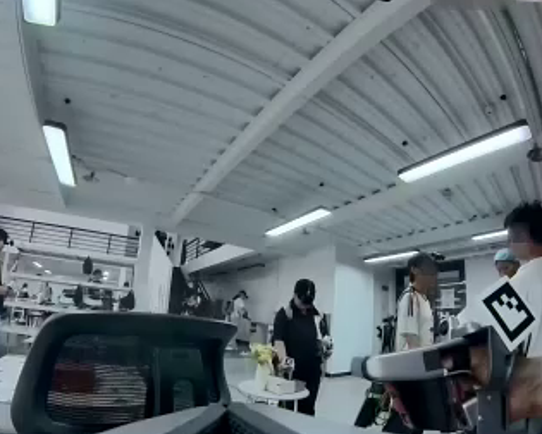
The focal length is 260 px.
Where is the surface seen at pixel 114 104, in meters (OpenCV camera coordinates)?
(-1.355, -1.086, 2.060)

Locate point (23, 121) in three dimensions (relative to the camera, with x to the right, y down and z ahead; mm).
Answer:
(-2450, -1141, 1943)

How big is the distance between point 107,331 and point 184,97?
7.492ft

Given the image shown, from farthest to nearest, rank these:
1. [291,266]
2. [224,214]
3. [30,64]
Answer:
[291,266] > [224,214] > [30,64]

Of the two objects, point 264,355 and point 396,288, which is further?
point 396,288

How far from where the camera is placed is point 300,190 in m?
3.680

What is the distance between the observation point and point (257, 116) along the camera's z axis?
235.9 cm

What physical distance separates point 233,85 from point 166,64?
54.0 centimetres

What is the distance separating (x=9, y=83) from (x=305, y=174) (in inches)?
127.21

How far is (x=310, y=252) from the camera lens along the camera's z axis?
5.472 meters

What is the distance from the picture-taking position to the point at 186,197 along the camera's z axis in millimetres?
3846

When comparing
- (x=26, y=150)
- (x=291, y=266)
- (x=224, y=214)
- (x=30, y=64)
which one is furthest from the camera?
(x=291, y=266)

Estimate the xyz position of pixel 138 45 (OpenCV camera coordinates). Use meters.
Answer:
(-0.867, -1.264, 1.588)

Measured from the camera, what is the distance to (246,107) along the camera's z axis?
227.8 cm

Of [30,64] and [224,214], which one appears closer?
[30,64]

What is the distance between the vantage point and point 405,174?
242.4 cm

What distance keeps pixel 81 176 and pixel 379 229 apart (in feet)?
16.734

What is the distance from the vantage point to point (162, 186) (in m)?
3.595

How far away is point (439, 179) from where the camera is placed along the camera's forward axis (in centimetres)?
307.3

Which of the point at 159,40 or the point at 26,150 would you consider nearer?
the point at 159,40

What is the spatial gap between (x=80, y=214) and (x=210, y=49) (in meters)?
3.690

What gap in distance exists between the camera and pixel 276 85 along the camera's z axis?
2.046m

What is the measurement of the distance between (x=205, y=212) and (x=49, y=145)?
2.755 metres
